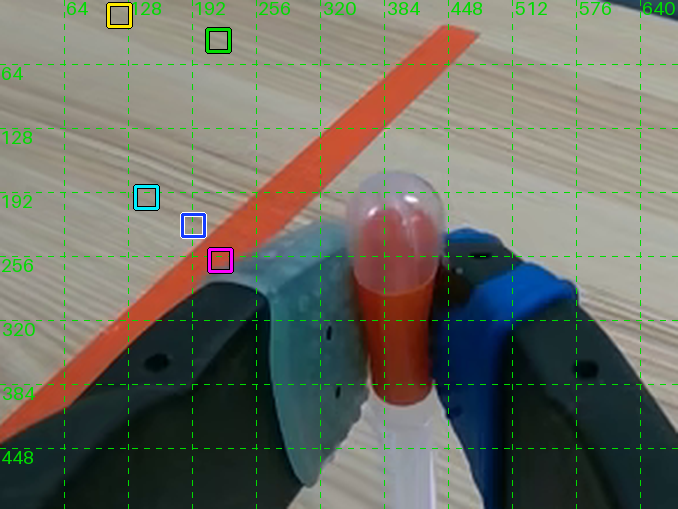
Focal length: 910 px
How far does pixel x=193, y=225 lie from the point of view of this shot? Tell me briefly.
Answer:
0.333 m or so.
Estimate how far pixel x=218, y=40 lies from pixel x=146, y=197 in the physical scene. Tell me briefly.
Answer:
It comes to 0.113 m.
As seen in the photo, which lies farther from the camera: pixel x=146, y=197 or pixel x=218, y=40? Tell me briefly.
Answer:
Pixel x=218, y=40 lies farther out.
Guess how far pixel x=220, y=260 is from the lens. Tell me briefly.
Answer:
The camera is 0.319 m from pixel x=220, y=260.
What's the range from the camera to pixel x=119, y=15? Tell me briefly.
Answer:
I'd say 0.445 m.
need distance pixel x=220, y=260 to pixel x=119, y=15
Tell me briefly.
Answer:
It comes to 0.182 m.
